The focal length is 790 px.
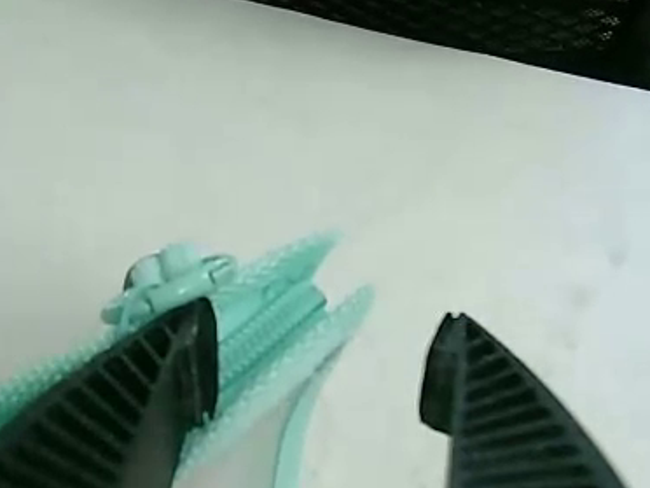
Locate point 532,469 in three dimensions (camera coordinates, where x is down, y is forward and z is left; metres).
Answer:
(0.027, 0.098, -0.024)

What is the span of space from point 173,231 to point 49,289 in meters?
0.052

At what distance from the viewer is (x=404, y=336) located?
296 mm

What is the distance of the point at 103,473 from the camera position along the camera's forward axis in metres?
0.094

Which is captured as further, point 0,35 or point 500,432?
point 0,35

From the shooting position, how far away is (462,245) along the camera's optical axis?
31.5 cm

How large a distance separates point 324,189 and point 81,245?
0.325 ft

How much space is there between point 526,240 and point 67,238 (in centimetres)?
18.0

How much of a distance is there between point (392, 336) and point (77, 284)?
12.0cm

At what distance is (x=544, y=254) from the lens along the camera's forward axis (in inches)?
12.46

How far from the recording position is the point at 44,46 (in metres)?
0.337

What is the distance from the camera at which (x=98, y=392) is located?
10.9 centimetres

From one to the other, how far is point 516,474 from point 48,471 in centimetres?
5.5

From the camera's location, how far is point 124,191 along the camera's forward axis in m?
0.311

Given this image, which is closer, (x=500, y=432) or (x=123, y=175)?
(x=500, y=432)

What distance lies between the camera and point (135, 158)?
319mm

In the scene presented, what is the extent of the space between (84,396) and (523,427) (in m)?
0.058

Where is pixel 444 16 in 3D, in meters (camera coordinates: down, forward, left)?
(-0.174, 0.609, -0.091)

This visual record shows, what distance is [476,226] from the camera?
1.047 ft

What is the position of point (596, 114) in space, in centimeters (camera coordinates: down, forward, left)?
(-5.5, 34.7, -11.5)
